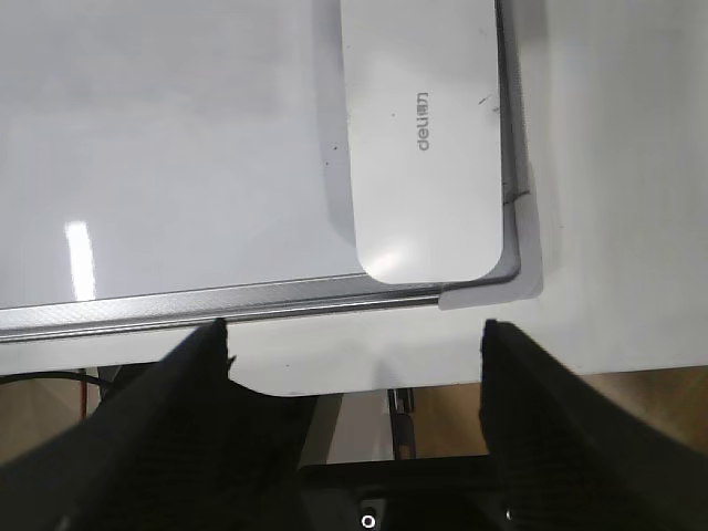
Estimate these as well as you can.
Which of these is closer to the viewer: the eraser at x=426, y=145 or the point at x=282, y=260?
eraser at x=426, y=145
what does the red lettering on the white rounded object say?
the lettering is actually grey, not red, and it says deli with chinese characters next to it.
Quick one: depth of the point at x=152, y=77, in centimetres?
25.8
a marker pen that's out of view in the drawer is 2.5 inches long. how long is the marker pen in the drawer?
2.5 inches
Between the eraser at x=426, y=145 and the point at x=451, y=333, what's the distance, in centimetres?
10.1
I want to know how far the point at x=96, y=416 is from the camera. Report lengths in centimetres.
8.1
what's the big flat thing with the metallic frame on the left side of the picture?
it looks like a whiteboard with a silver frame.
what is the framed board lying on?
it's lying on a white tabletop.
